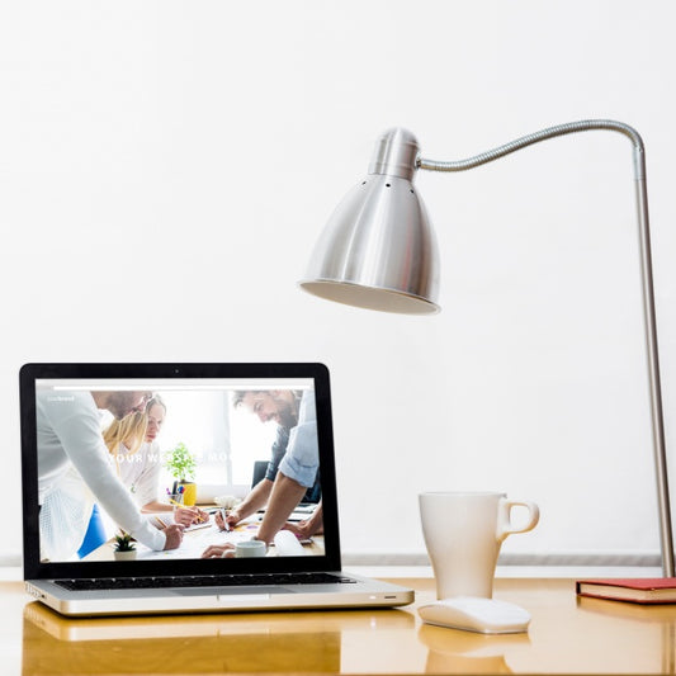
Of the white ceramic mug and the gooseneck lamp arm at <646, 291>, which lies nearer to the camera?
the white ceramic mug
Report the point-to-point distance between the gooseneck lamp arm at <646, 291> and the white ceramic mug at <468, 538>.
1.2 feet
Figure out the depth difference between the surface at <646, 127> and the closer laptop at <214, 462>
0.9 feet
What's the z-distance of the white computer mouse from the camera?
3.9 feet
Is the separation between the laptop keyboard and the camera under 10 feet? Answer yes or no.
yes
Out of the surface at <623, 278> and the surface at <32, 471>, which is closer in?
the surface at <32, 471>
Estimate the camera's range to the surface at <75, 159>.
5.6 feet
